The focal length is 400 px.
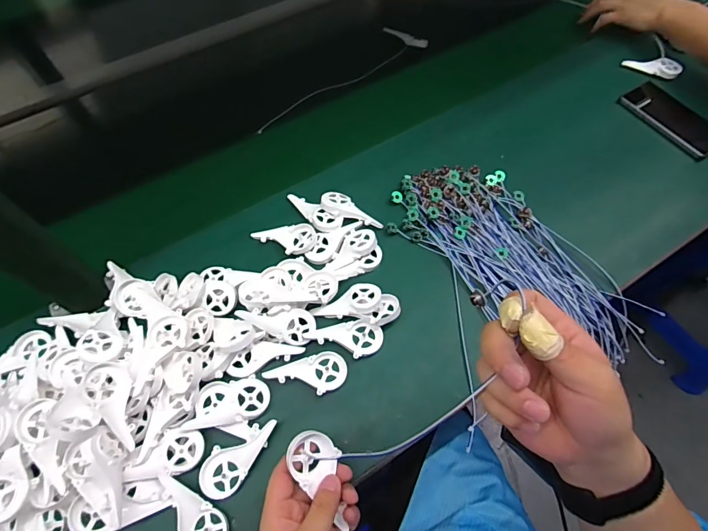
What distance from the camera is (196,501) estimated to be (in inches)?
16.21

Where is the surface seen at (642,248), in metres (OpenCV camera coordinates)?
(0.411, -0.024, 0.576)

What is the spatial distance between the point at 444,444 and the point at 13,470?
1.734 ft

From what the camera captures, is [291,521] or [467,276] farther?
[467,276]

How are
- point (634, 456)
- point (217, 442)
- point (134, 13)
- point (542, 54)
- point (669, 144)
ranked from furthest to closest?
point (134, 13)
point (542, 54)
point (669, 144)
point (217, 442)
point (634, 456)

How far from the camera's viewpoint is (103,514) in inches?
15.03

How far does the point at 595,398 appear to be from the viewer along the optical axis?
0.243 metres

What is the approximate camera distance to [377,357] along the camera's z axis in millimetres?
487

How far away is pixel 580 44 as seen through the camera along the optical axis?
2.568 feet

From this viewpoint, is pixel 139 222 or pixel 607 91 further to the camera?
pixel 607 91

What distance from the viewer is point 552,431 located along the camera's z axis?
0.273 metres

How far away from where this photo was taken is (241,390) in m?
0.456

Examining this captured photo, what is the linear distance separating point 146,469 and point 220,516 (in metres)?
0.091

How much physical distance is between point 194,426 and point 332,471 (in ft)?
0.533

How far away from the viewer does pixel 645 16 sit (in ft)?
2.433

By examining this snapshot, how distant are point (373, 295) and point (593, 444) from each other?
29.4cm

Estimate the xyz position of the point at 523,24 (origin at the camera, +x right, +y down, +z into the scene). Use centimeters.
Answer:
(35.4, -50.3, 84.5)

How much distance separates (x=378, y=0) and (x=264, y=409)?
1.210 metres

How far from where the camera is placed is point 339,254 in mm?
553

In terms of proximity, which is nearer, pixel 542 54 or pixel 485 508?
pixel 485 508

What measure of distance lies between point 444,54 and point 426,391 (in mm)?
662

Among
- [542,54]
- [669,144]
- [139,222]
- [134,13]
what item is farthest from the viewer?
[134,13]

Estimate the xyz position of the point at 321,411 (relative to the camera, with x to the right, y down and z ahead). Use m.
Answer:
(-0.037, 0.165, 0.460)
